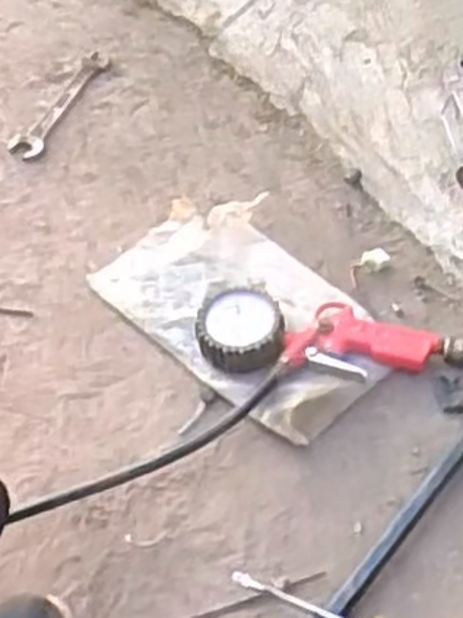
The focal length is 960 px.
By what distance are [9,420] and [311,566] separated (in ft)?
0.905

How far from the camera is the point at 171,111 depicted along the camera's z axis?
3.465 feet

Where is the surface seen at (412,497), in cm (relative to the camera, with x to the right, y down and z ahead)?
(13.6, 14.0, 73.3)

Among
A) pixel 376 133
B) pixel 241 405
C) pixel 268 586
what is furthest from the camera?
pixel 376 133

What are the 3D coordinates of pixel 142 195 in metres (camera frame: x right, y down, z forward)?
(-0.089, -0.115, 0.966)

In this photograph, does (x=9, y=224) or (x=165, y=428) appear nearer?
(x=165, y=428)

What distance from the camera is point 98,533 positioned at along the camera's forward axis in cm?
74.3

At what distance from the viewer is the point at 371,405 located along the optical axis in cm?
78.4

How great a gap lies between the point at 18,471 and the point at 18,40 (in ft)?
1.921

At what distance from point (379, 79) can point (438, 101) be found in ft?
0.315

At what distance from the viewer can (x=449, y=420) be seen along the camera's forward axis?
77.4 centimetres

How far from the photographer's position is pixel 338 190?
3.094ft

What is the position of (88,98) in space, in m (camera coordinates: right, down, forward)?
(-0.160, -0.235, 1.066)

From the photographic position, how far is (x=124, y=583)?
72.1 cm

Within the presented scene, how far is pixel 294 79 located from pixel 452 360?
42.1cm

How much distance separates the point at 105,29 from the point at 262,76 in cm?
22.2

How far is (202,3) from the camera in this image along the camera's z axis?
1.175 m

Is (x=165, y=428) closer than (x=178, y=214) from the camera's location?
Yes

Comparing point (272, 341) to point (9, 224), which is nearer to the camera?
point (272, 341)

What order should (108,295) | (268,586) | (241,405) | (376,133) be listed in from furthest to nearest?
(376,133) → (108,295) → (241,405) → (268,586)

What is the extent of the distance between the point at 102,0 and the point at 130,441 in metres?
0.662

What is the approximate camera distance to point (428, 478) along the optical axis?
745 mm

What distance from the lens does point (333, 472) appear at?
2.482 feet
